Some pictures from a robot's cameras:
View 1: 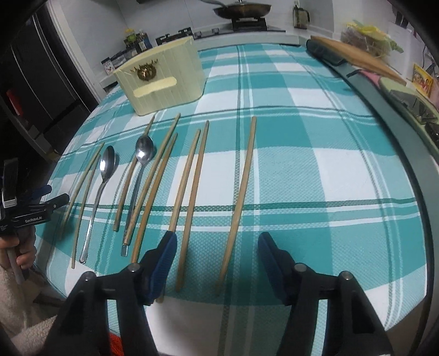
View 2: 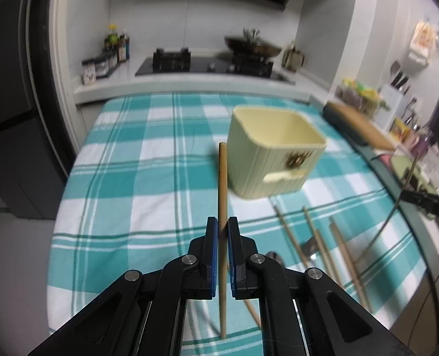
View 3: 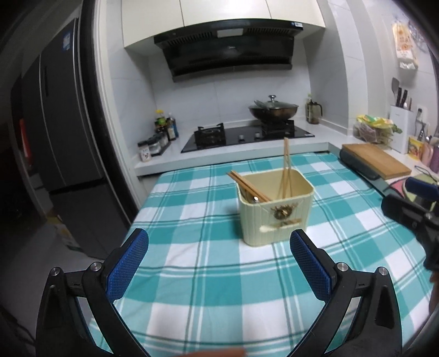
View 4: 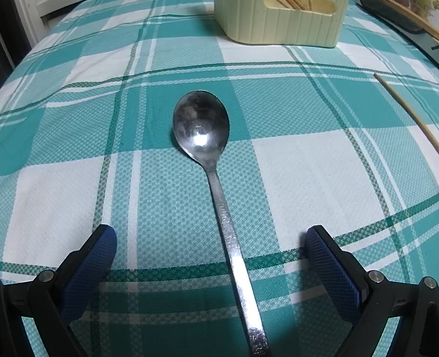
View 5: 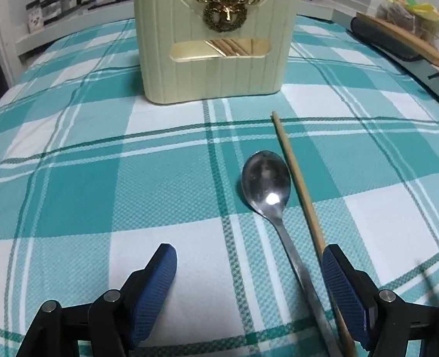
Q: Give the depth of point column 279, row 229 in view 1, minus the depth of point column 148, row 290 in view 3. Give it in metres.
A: -0.141
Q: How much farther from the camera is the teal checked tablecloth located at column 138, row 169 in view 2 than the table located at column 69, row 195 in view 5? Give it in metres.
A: 0.191
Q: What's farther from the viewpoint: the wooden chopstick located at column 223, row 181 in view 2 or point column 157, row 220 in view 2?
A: point column 157, row 220 in view 2
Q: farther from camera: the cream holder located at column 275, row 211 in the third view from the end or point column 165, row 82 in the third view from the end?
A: point column 165, row 82 in the third view from the end
